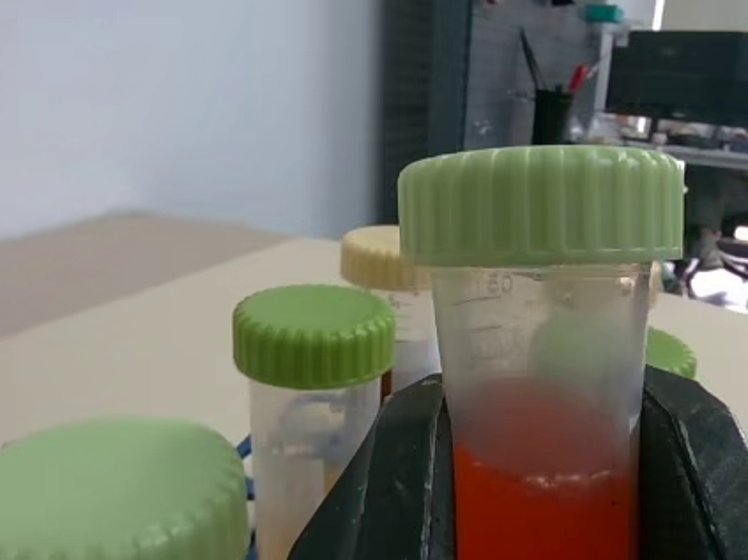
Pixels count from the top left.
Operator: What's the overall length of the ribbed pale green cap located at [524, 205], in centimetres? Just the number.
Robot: 3.1
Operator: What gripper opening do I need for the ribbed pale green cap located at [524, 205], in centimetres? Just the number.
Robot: 1.2
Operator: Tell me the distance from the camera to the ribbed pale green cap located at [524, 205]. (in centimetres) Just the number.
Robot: 7.0
